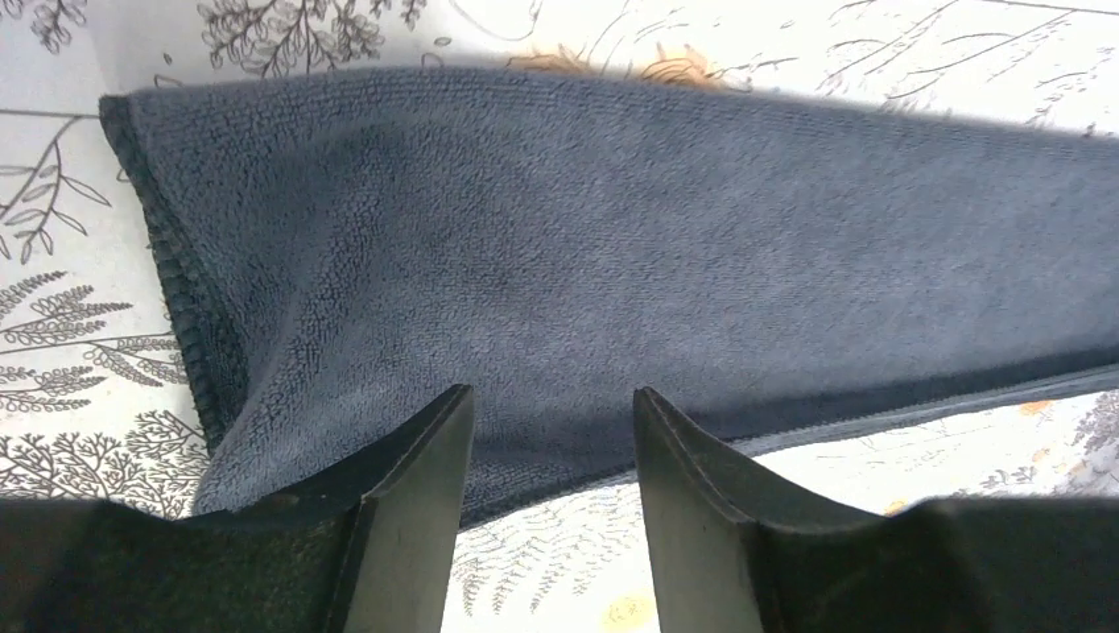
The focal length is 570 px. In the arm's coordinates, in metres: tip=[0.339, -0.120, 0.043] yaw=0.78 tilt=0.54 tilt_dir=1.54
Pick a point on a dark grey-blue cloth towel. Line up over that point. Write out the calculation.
Dark grey-blue cloth towel: at (561, 240)
Where the gripper would land: (507, 330)
Offset right in the image ≈ 0.018 m
Offset up in the image ≈ 0.027 m
Image right, in the arm's axes = (cos(yaw), sin(yaw)) = (cos(0.78), sin(0.78)) = (0.711, 0.703)
Image up, in the arm's axes = (-sin(yaw), cos(yaw)) = (-0.703, 0.711)
Move = offset right × image right + offset up × image up = 0.018 × (0.711, 0.703) + 0.027 × (-0.703, 0.711) = (-0.006, 0.032) m
New position = tip + move = (0.339, -0.120) + (-0.006, 0.032) = (0.333, -0.088) m
Length of the move = √((-0.006)² + 0.032²) = 0.033 m
Lined up before moving (within 0.02 m)? 0.033 ≥ 0.02, so no
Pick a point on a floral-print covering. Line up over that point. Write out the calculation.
Floral-print covering: at (996, 60)
Where the gripper would land: (507, 330)
Offset right in the image ≈ 0.193 m
Offset up in the image ≈ 0.073 m
Image right, in the arm's axes = (cos(yaw), sin(yaw)) = (cos(0.78), sin(0.78)) = (0.711, 0.703)
Image up, in the arm's axes = (-sin(yaw), cos(yaw)) = (-0.703, 0.711)
Move = offset right × image right + offset up × image up = 0.193 × (0.711, 0.703) + 0.073 × (-0.703, 0.711) = (0.086, 0.188) m
New position = tip + move = (0.339, -0.120) + (0.086, 0.188) = (0.425, 0.068) m
Length of the move = √(0.086² + 0.188²) = 0.207 m
Lined up before moving (within 0.02 m)? 0.207 ≥ 0.02, so no
